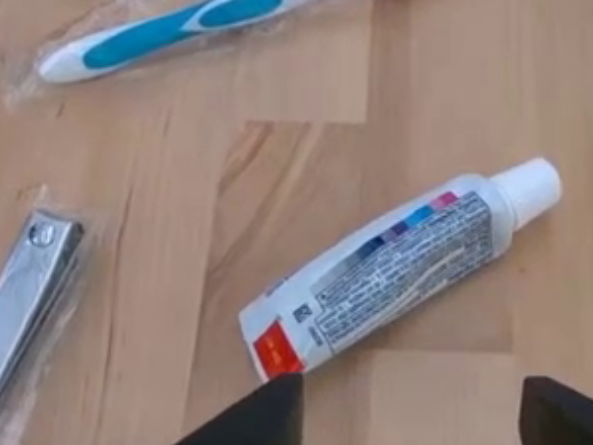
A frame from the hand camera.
Query: Which side, left or right, should the arm veer to deliberately nudge the white toothpaste tube?
a: right
b: left
Result: a: right
Query: If the robot turns its camera a little to the left, does the white toothpaste tube move toward the middle of the view?
a: no
b: yes
Result: a: no
